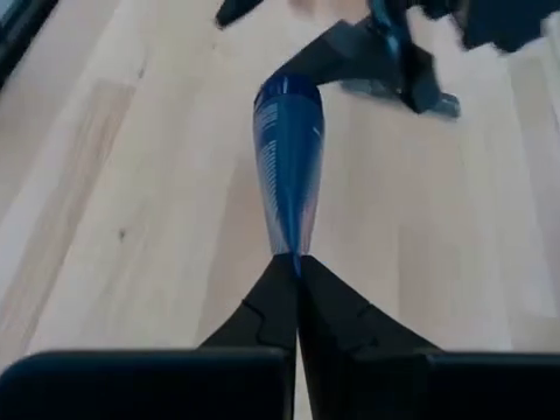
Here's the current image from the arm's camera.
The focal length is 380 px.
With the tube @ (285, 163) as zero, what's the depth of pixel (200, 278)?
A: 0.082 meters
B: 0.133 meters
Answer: B
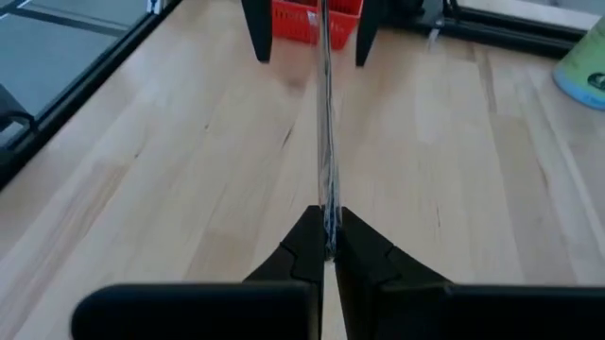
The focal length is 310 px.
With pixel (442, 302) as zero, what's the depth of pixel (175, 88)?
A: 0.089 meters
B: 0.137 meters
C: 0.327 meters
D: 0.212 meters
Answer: C
